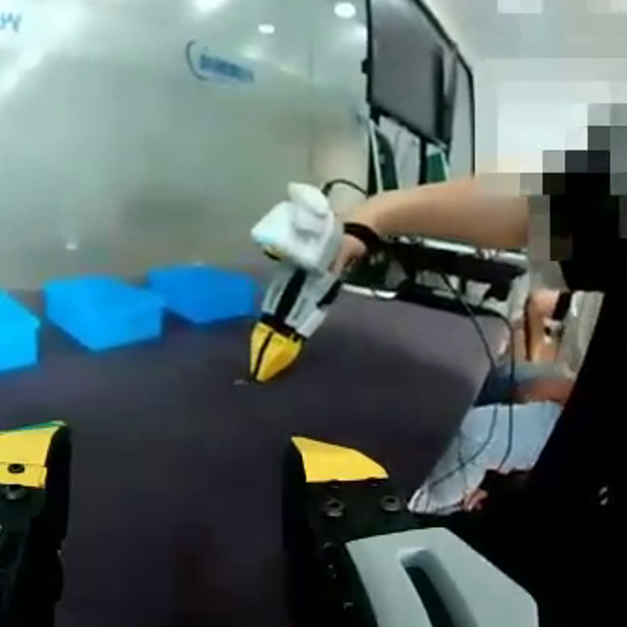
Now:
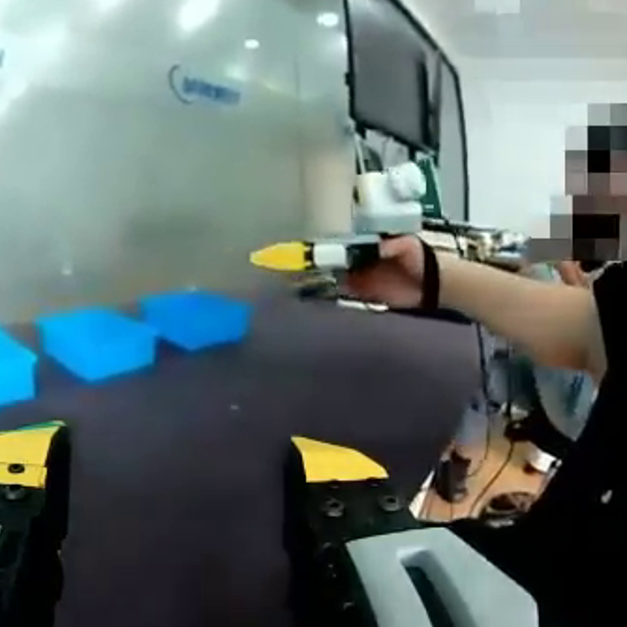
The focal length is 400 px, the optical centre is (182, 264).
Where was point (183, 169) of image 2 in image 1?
[194, 146]
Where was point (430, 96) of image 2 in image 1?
[445, 91]
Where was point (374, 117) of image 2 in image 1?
[389, 105]
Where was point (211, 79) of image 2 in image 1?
[227, 57]
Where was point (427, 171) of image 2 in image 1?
[437, 165]
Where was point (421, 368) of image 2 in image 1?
[427, 357]
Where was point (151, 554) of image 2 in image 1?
[153, 530]
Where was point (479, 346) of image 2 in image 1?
[481, 339]
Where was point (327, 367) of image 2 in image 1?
[334, 349]
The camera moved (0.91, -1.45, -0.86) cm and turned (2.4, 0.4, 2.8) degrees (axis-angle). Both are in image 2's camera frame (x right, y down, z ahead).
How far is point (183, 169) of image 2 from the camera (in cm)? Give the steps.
Same point in image 1: (194, 146)
Lens distortion: small
Without the rotation = (194, 146) rotated by (-2.4, -0.4, -2.8) degrees = (186, 164)
Disparity in y = 164 − 169 = -5 px, too small to triangulate
Depth ≈ 95.1 cm
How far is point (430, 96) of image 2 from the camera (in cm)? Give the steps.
Same point in image 1: (445, 91)
Lens distortion: too large to triangulate
Depth ≈ 103.6 cm
